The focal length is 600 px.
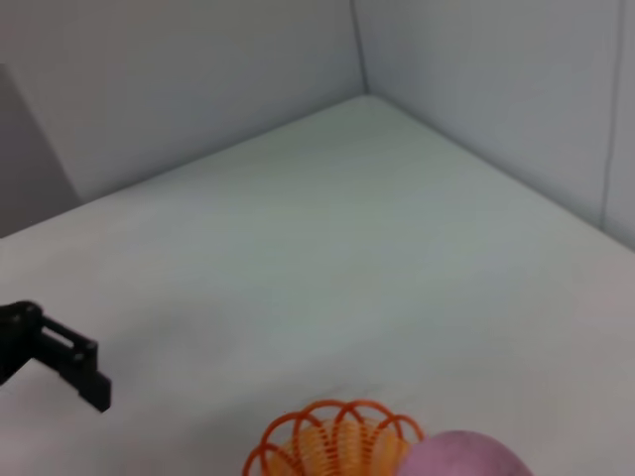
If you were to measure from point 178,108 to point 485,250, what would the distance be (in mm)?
409

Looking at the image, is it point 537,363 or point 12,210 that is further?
point 12,210

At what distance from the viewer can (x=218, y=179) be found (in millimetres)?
699

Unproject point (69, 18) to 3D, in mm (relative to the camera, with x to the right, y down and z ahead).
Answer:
(-262, -228, 625)

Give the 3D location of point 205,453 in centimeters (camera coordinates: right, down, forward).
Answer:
(-8.1, 14.6, 41.3)

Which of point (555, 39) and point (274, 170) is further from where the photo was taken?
point (274, 170)

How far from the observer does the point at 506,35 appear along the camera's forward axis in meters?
0.506

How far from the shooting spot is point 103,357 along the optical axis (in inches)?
19.91

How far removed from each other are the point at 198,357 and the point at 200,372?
16 millimetres

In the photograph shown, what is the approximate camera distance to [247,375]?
460 mm

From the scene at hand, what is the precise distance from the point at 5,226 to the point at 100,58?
0.297 metres

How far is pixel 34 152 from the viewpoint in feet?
2.500

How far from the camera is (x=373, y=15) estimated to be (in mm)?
698

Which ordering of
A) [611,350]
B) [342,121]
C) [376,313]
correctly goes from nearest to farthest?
1. [611,350]
2. [376,313]
3. [342,121]

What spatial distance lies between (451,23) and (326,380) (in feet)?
1.154

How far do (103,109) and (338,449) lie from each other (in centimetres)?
49.6

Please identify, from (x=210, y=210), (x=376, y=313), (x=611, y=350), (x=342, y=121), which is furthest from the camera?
(x=342, y=121)

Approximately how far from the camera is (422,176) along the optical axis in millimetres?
626

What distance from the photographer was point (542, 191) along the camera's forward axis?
0.564 metres

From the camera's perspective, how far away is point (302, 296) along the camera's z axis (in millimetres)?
518

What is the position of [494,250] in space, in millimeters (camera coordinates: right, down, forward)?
(146, 10, 516)

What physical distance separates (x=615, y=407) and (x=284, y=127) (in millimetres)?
518
